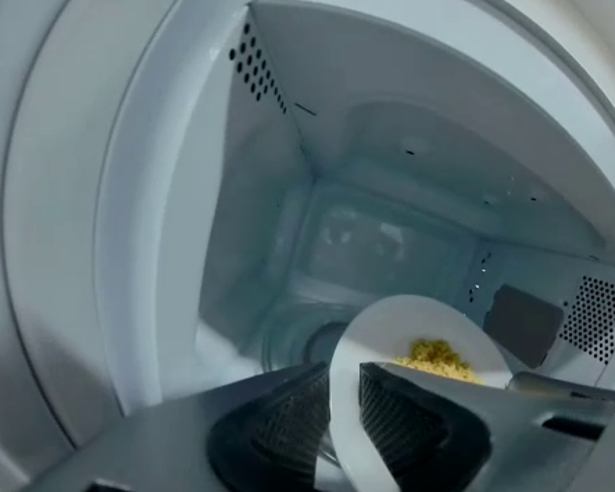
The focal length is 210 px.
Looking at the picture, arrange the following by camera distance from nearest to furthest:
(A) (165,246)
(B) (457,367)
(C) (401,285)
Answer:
(A) (165,246)
(B) (457,367)
(C) (401,285)

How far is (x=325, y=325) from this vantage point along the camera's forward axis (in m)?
0.24

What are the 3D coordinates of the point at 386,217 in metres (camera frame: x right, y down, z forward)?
(0.114, -0.043, 0.290)

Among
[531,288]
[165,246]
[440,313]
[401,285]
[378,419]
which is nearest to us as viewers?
[165,246]

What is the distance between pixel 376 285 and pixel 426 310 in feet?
0.59

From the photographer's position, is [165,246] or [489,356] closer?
[165,246]

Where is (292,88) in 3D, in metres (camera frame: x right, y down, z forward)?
(-0.009, -0.069, 0.083)

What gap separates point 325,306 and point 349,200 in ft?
0.51

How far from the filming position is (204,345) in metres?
0.12

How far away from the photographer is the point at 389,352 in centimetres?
11.4

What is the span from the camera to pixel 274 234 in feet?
0.83

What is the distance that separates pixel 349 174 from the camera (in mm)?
251

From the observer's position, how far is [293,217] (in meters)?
0.28

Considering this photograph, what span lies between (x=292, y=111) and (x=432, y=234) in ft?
0.88

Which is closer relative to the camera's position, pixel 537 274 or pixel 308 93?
pixel 308 93

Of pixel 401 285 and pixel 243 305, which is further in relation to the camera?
pixel 401 285

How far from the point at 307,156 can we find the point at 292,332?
17.8 cm

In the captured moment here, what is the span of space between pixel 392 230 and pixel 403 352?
21.0 cm

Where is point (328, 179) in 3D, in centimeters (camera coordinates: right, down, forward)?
(2.7, -9.2, 28.6)

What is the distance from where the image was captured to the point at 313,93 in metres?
0.08

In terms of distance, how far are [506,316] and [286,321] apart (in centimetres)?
26.9

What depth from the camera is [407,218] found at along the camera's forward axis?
285 mm

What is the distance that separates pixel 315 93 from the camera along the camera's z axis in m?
0.08
